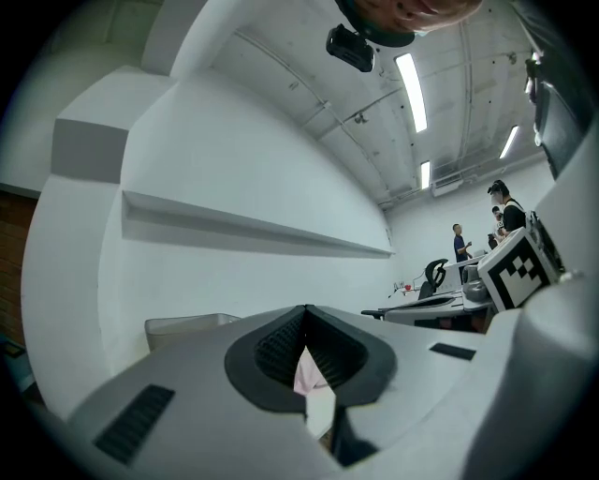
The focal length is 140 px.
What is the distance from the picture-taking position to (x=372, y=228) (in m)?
2.48

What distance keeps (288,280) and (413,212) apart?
183.33 inches

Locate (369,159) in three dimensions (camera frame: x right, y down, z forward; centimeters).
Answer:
(127.2, -147.5, 229.7)

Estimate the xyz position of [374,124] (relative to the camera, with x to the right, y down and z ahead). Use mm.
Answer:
(1148, -1786, 1698)

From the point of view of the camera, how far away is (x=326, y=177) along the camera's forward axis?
161.7cm

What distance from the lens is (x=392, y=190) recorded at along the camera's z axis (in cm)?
341.5

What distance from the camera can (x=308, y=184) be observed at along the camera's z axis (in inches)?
49.98

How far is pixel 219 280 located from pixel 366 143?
2.83 m

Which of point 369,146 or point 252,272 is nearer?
point 252,272

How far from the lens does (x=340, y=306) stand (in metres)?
1.36

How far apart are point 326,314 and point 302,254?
1.09 metres

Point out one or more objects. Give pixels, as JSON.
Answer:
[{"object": "pink garment", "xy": [308, 376]}]

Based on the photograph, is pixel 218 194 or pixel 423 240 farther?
pixel 423 240

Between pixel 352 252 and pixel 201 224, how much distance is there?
1.79 m

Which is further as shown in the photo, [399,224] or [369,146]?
[399,224]

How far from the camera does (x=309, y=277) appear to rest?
1.15 meters

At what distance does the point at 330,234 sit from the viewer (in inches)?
50.76

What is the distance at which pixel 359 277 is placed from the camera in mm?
1877
